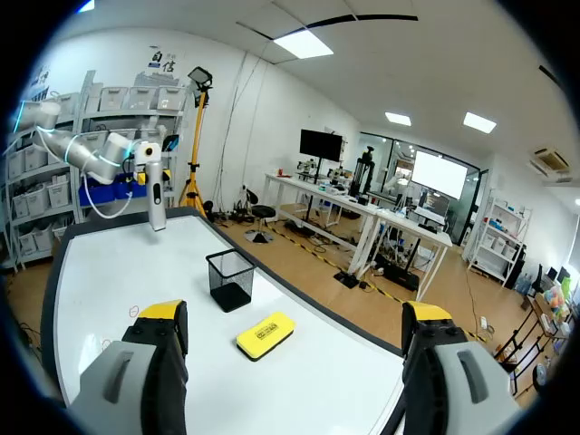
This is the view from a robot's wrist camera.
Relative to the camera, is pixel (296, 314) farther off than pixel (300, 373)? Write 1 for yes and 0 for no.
1
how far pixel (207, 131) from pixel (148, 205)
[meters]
2.21 meters
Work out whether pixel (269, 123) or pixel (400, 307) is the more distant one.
pixel (269, 123)
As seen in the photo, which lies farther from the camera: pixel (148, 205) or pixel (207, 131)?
pixel (207, 131)
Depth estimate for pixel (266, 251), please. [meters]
2.13 meters
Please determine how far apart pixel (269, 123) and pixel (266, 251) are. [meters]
2.09 meters
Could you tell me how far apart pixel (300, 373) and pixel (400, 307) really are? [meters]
1.74 meters
